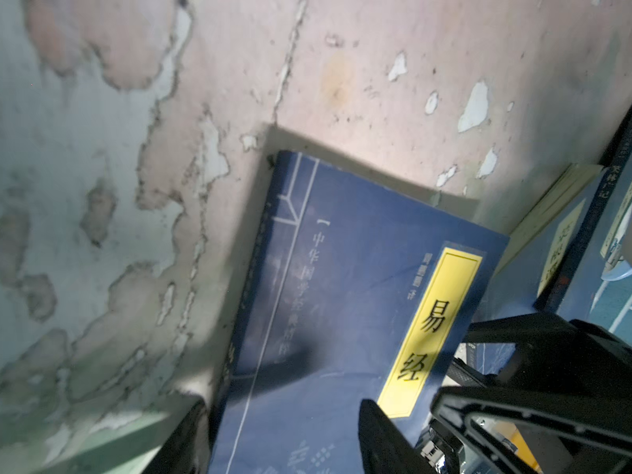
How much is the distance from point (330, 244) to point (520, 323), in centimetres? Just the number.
14.9
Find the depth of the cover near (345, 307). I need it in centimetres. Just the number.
9.3
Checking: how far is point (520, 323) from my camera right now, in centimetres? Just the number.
16.8
